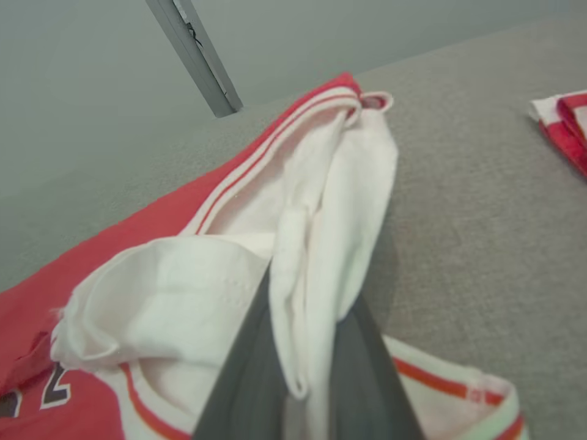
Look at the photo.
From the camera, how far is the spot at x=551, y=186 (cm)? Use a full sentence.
From the lens, the spot at x=551, y=186 is about 13 centimeters away.
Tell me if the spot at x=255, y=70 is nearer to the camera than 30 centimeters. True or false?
false
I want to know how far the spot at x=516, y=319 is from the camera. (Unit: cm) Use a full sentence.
The depth of the spot at x=516, y=319 is 10 centimeters.
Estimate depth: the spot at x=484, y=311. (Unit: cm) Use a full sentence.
The camera sees the spot at x=484, y=311 at a depth of 11 centimeters.
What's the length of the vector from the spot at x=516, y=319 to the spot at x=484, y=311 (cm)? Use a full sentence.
In the real scene, the spot at x=516, y=319 and the spot at x=484, y=311 are separated by 1 centimeter, point to point.
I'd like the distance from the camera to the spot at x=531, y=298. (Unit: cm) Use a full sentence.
The distance between the lens and the spot at x=531, y=298 is 11 centimeters.
